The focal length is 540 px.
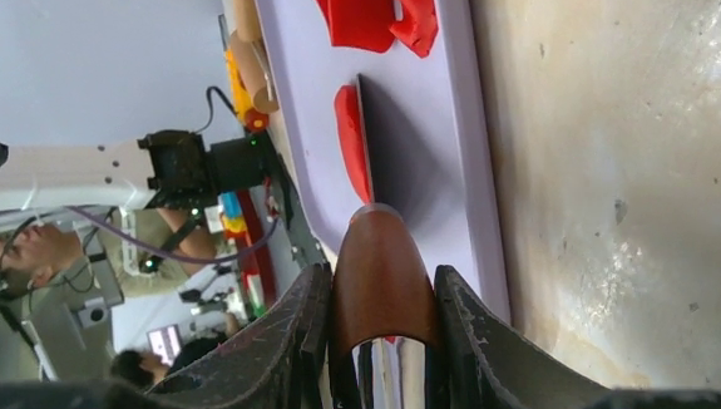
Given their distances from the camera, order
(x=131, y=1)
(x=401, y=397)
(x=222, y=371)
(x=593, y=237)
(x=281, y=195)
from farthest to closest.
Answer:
1. (x=131, y=1)
2. (x=281, y=195)
3. (x=593, y=237)
4. (x=401, y=397)
5. (x=222, y=371)

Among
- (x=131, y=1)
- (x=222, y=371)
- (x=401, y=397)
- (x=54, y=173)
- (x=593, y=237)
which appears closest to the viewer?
(x=222, y=371)

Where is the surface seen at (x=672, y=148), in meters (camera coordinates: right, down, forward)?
(0.062, -0.011, 0.102)

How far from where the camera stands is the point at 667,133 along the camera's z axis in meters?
0.10

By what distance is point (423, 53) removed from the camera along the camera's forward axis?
18.9cm

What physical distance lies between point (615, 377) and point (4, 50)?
90.3 cm

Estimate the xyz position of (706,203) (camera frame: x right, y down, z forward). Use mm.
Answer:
(66, 0, 98)

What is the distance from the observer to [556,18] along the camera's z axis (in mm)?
125

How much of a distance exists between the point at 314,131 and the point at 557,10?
0.964ft

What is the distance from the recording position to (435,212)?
224 millimetres

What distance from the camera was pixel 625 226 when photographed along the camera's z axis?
4.74 inches

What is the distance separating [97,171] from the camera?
22.10 inches

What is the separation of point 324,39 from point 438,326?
239mm

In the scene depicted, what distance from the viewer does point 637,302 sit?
0.12 m

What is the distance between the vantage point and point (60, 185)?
538 mm

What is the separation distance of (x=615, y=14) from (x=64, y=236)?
1.21 m

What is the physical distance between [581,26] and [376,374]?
0.09m

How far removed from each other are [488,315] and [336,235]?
30.5 centimetres

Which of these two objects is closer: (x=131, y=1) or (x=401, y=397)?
(x=401, y=397)

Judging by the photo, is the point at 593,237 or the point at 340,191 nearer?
the point at 593,237

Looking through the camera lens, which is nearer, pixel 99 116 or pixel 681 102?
pixel 681 102

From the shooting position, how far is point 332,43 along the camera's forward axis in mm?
211

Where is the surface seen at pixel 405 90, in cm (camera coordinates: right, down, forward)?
(1.9, -4.6, 22.0)
